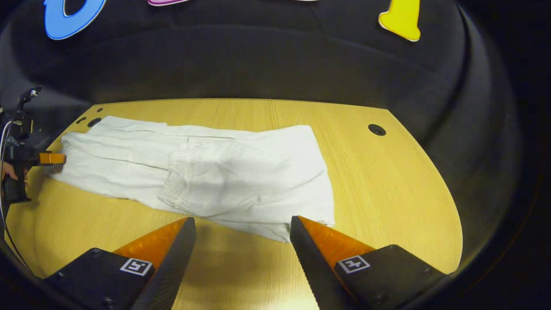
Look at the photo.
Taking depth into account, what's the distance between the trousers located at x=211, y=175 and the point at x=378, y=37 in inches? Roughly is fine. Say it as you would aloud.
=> Twenty-one inches
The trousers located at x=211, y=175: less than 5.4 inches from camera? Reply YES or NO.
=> NO
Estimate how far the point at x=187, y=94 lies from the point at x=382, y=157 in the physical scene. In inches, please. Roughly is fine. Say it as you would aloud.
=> Twenty-two inches
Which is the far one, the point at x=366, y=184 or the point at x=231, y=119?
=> The point at x=231, y=119
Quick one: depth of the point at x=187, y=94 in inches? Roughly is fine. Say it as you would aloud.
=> Nineteen inches
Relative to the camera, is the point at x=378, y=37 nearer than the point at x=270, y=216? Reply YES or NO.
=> NO
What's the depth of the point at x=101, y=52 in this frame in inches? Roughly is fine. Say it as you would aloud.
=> Ten inches
